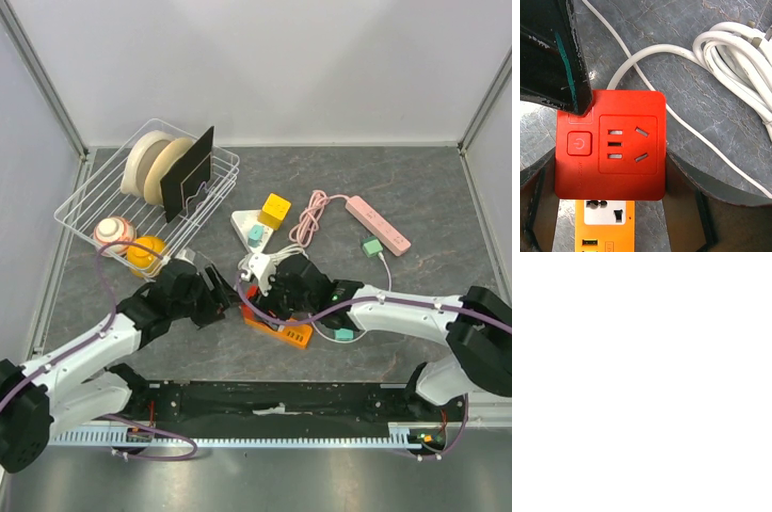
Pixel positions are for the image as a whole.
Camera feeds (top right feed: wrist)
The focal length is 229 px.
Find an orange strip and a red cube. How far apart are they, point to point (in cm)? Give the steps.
Orange strip: at (604, 228), depth: about 17.1 cm
Red cube: at (611, 146), depth: about 12.1 cm
Difference across the image: about 6.8 cm
Depth difference = 17.1 - 12.1 = 5.0 cm
Distance = sqrt(difference across the image^2 + depth difference^2) = sqrt(6.8^2 + 5.0^2) = 8.4 cm
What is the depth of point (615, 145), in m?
0.123
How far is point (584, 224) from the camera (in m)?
0.171
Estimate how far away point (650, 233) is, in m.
0.215
